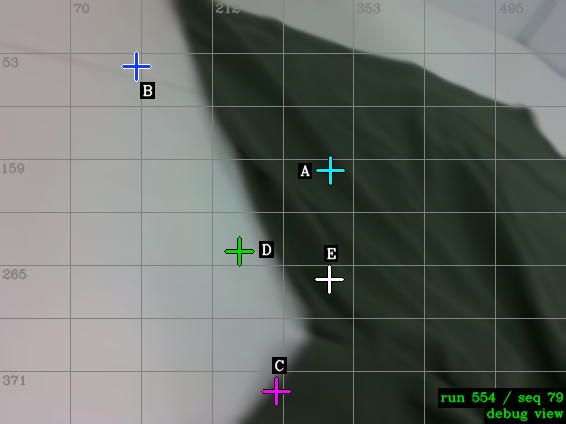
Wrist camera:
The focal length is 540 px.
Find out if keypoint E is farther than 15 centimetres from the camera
yep
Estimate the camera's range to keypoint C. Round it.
24 centimetres
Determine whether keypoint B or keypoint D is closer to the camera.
keypoint D
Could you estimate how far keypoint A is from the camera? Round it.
38 centimetres
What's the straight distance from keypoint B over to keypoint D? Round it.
19 centimetres
